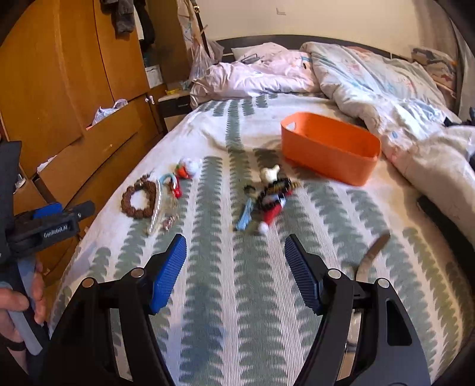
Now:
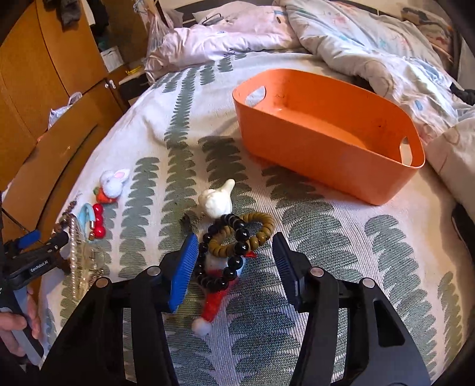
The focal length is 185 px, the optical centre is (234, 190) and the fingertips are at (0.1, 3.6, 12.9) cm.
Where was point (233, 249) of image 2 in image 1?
[280, 189]
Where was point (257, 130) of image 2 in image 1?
[293, 144]
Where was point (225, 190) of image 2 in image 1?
[274, 170]
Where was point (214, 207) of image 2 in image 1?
[270, 175]
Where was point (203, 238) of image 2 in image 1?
[260, 194]
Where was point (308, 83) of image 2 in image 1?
[321, 122]
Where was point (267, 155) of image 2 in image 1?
[297, 159]
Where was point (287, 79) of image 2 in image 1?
[308, 119]
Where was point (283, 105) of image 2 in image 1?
[305, 135]
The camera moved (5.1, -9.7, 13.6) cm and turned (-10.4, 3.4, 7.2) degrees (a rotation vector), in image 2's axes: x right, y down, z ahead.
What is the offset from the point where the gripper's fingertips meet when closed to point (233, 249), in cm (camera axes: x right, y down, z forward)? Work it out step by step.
Match in image 1: (280, 189)
Lens distortion: small
Without the rotation = (280, 189) rotated by (10.4, -3.4, -7.2) degrees = (267, 150)
Disparity in y = 150 − 249 = -99 px
Pixels from centre = 150 − 190 = -40 px
Depth = (focal length × move down − pixels from centre × move ahead) / disparity = (185 × (-9.7) − (-40) × 13.6) / (-99) = (-1794.5 − (-544)) / (-99) = -1250.5 / (-99) = 12.6 cm
Right of the camera = (x − centre x) × depth / focal length = (233 − 234) × 12.6 / 185 = -0.1 cm
Down from the camera = (y − centre y) × depth / focal length = (249 − 190) × 12.6 / 185 = 4.0 cm
Offset = (right, down, depth) − fingertips = (-0.1, 4.0, 12.6) − (0.1, 3.6, 12.9) = (-0.2, 0.4, -0.3) cm
Between the fingers? yes
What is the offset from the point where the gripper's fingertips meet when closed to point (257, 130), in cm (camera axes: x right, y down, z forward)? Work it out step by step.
Match in image 1: (293, 144)
Lens distortion: too large to triangulate
Depth by eye ≈ 16.1 cm
Right of the camera ≈ 2.1 cm
Down from the camera ≈ -5.4 cm
Offset = (right, down, depth) − fingertips = (2.1, -5.4, 16.1) − (0.1, 3.6, 12.9) = (2.0, -9.0, 3.2) cm
Between the fingers? no
